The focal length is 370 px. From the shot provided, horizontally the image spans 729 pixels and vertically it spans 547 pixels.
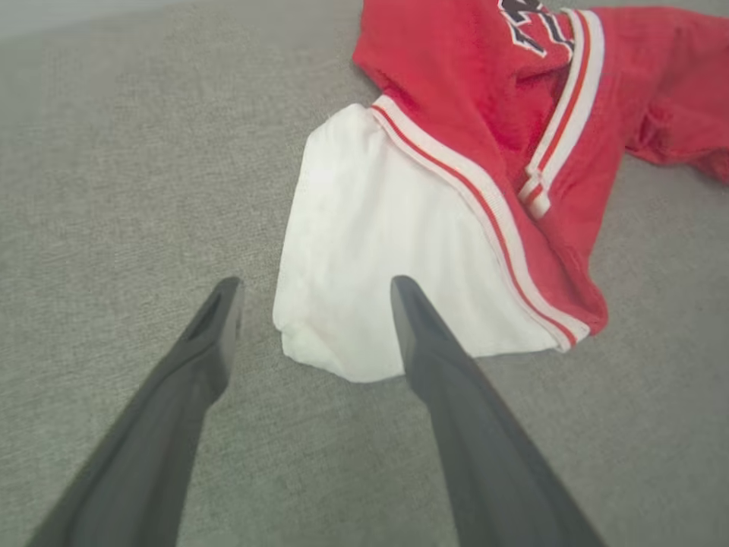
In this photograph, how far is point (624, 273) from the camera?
0.202 m

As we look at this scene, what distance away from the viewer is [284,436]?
0.146 meters

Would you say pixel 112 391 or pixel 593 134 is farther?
pixel 593 134

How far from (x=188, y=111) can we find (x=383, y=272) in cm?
15.1

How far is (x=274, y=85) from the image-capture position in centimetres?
22.4

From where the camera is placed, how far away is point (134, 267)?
161 mm

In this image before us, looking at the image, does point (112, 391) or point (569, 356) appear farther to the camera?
point (569, 356)

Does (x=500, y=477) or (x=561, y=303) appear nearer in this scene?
(x=500, y=477)

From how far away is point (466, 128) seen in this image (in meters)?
0.193

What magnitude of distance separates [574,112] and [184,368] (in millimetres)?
212

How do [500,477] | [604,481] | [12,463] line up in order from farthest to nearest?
1. [604,481]
2. [12,463]
3. [500,477]

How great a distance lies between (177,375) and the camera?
0.227 feet

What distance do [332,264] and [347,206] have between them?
0.106ft

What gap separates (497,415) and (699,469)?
0.599 ft

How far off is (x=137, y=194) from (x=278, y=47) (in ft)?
0.473

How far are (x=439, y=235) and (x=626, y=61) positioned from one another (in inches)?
5.36

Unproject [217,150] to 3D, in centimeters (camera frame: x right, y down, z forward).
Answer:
(-8.1, -6.8, 19.6)

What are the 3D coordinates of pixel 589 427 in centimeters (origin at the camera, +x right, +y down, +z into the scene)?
(9.9, 6.8, 17.1)

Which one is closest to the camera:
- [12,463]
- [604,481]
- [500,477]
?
[500,477]

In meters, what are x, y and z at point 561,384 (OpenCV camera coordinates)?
(0.089, 0.050, 0.175)

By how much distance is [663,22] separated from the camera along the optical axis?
0.196 metres

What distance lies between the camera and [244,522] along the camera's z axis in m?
0.134

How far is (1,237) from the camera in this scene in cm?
15.8
